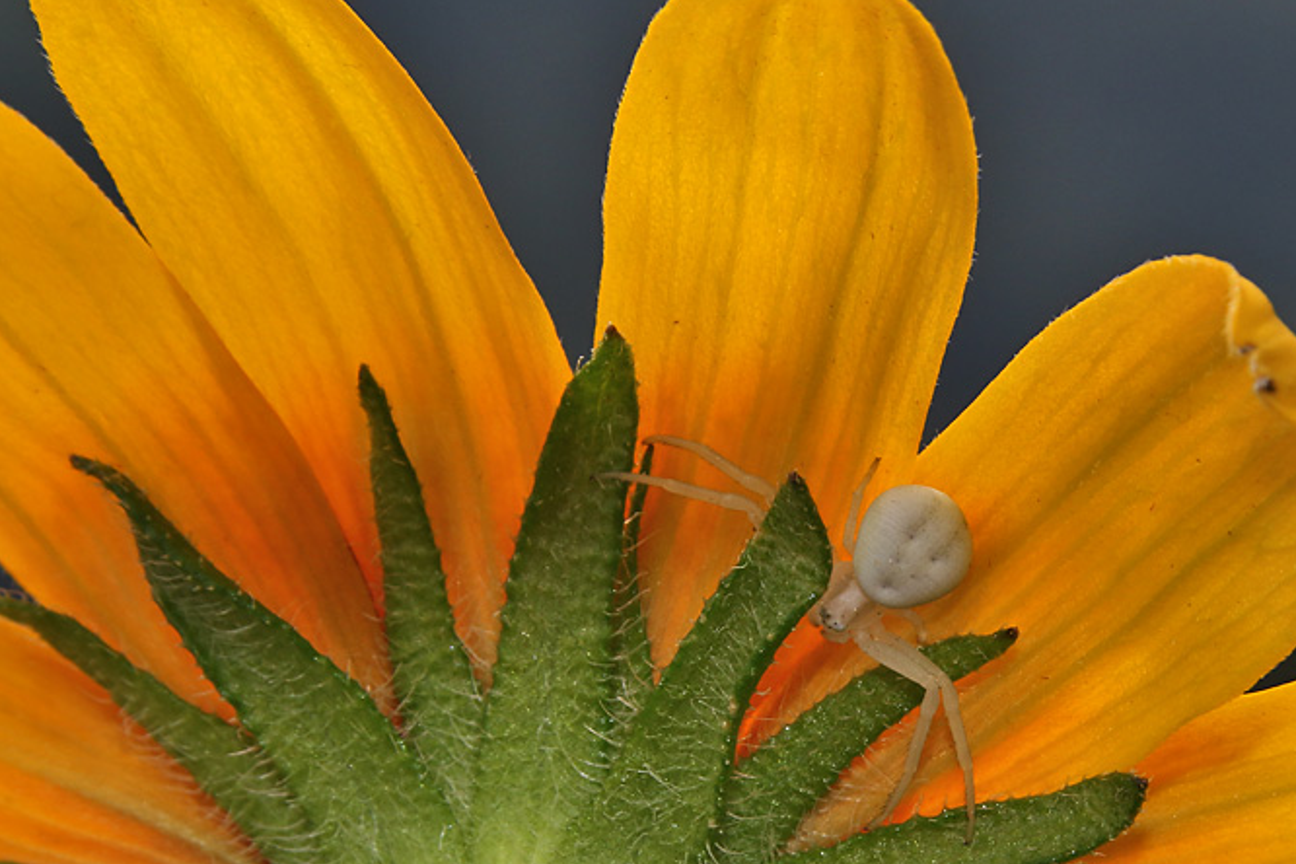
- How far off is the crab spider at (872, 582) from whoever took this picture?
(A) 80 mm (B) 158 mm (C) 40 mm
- A
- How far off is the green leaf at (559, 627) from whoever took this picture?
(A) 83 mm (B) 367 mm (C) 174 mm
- A
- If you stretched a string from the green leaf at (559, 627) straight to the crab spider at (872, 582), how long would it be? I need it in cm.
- 1.0 cm
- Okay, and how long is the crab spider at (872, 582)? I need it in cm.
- 1.5 cm
